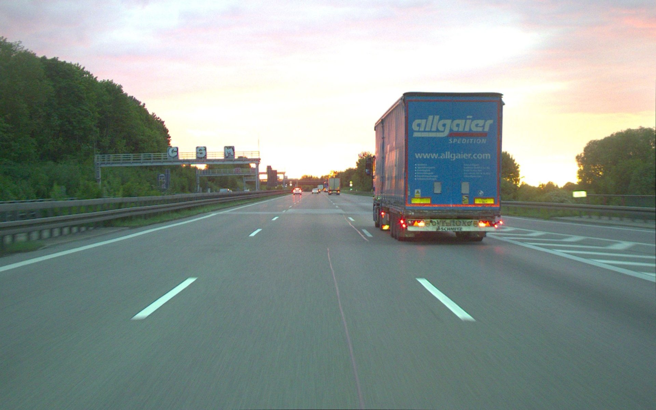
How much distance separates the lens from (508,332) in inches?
487

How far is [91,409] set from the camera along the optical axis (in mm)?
7929

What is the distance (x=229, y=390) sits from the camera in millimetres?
8735

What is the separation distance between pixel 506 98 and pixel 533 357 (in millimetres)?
19725

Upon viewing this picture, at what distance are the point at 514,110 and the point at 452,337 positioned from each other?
1830 centimetres

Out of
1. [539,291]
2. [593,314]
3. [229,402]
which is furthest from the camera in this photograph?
[539,291]

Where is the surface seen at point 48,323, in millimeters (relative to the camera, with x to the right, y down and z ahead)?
(-3057, 1337, 12905)

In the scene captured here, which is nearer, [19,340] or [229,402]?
[229,402]

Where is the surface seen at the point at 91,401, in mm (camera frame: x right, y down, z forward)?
(-1660, 1409, 8275)

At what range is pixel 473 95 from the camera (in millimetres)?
29672

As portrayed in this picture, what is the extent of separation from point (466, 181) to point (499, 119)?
1780mm

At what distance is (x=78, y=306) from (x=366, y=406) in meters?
7.38

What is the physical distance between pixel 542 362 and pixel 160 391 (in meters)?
3.44

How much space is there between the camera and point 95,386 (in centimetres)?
892

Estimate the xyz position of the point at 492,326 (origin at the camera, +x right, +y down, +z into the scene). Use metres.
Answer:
(1.81, 1.36, 12.71)

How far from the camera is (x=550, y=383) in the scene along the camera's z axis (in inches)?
356

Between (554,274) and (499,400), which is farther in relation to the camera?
(554,274)

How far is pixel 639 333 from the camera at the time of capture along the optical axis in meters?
12.1

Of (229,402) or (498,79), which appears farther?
(498,79)

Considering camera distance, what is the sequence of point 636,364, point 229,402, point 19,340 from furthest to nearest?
1. point 19,340
2. point 636,364
3. point 229,402

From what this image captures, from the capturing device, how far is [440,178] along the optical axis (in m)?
29.7

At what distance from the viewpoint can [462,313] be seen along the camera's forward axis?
14.1 meters

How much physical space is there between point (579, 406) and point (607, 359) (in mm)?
2406
